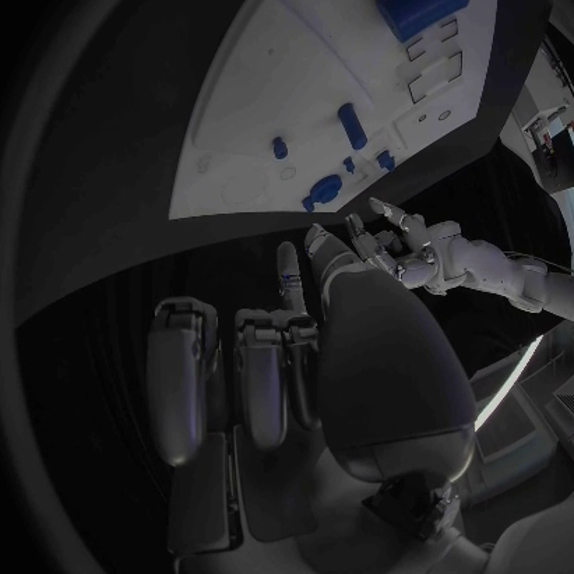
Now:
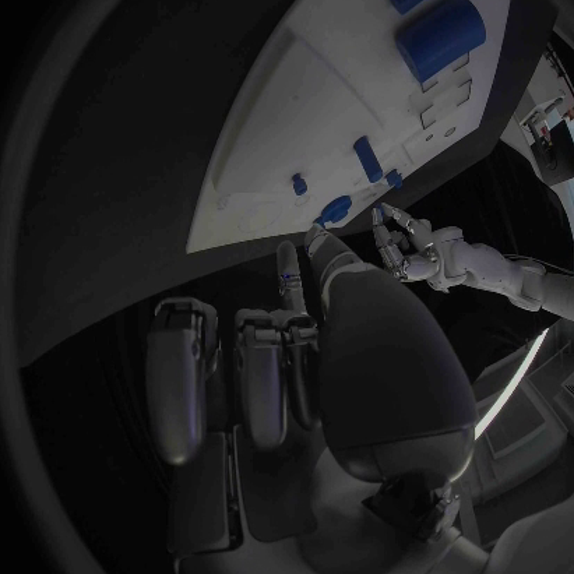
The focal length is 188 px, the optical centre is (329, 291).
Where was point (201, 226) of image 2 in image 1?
[183, 190]
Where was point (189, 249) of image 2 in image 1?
[172, 214]
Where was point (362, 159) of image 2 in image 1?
[347, 128]
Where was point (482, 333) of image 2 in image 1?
[476, 335]
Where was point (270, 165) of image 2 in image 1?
[249, 124]
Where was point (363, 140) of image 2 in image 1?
[348, 107]
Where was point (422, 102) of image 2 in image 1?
[410, 72]
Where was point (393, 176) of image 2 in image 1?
[385, 158]
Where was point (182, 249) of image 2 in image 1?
[165, 213]
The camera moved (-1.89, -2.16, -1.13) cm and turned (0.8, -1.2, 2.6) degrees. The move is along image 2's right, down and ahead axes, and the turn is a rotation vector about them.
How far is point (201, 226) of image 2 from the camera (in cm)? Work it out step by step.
Match in image 1: (183, 190)
Lens distortion: too large to triangulate
Estimated depth ≈ 16.7 cm
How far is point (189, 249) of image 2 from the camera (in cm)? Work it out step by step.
Match in image 1: (172, 214)
Lens distortion: too large to triangulate
Estimated depth ≈ 18.5 cm
